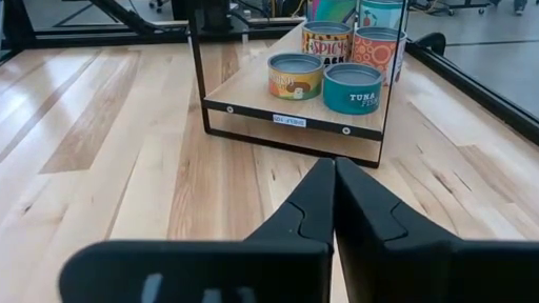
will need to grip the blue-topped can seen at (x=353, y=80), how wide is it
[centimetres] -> About 6.1 cm.
